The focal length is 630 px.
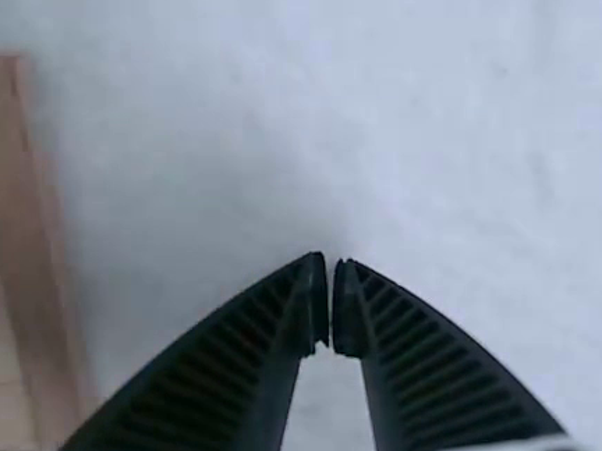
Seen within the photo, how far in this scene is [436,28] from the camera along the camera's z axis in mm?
109

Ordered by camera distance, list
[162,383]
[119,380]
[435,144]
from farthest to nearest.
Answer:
[119,380], [435,144], [162,383]

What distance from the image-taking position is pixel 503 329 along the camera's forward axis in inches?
5.15

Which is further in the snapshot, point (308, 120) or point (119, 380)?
point (119, 380)

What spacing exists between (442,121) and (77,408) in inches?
3.82

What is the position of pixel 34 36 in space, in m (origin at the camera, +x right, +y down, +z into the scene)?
(-0.048, -0.034, 0.115)

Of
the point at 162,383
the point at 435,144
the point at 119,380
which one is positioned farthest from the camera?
the point at 119,380

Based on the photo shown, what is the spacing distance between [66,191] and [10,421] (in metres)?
0.060

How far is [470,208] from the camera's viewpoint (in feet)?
0.397

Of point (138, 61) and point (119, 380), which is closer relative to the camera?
point (138, 61)

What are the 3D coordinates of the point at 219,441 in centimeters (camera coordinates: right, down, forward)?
(-1.1, 2.9, 8.7)

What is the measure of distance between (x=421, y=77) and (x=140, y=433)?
7.4 centimetres

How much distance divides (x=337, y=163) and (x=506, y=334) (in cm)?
5.1

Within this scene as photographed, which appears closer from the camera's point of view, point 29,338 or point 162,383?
point 162,383

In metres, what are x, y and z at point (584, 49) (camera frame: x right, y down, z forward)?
(0.050, -0.031, 0.108)

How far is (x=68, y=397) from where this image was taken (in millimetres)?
140

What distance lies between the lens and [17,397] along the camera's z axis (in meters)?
0.148

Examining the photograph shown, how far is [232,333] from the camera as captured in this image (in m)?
0.106

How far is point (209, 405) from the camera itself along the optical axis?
93mm

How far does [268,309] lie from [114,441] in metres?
0.036

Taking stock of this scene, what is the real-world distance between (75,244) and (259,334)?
47mm

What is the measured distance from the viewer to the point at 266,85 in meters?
0.115

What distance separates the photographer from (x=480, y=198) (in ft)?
0.394
